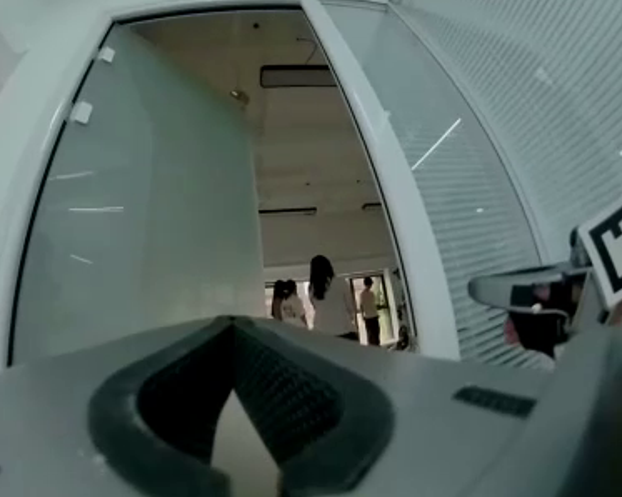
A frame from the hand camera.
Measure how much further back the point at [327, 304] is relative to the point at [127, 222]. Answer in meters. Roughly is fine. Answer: about 2.12 m
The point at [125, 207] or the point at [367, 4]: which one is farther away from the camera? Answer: the point at [367, 4]
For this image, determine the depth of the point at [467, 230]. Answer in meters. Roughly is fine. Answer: about 0.64 m
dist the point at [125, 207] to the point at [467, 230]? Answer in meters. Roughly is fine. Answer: about 0.98 m
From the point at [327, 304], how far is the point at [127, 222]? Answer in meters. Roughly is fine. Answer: about 2.33 m
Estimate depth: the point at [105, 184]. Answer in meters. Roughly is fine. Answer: about 0.58 m
